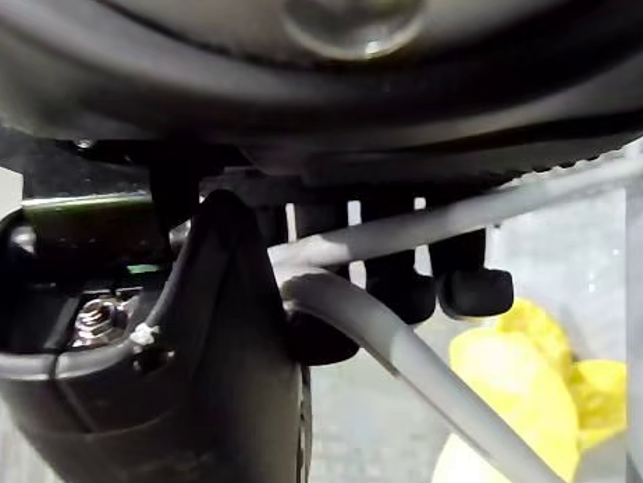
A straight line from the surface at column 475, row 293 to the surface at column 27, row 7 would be 5 inches long.
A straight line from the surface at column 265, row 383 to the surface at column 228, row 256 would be 1 inch long.
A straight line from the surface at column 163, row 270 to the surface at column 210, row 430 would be 1 inch long.
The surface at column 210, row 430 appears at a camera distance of 2 inches.
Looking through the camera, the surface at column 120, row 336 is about 2 inches away.
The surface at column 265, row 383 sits 3 inches from the camera.
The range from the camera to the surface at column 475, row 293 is 5 inches.
